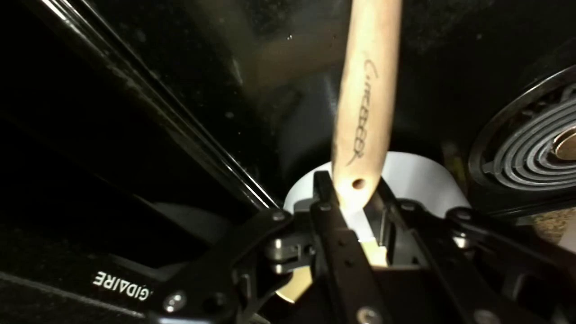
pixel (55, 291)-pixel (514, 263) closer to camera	pixel (514, 263)
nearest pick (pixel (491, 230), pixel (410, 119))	pixel (491, 230)
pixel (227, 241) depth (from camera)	107 mm
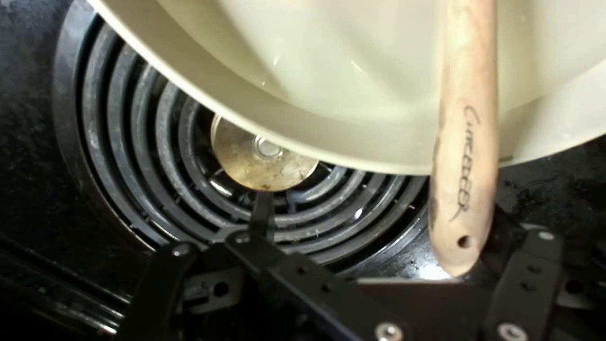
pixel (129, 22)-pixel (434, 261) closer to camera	pixel (129, 22)
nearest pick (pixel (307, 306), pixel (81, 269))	pixel (307, 306)
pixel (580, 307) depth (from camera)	116 mm
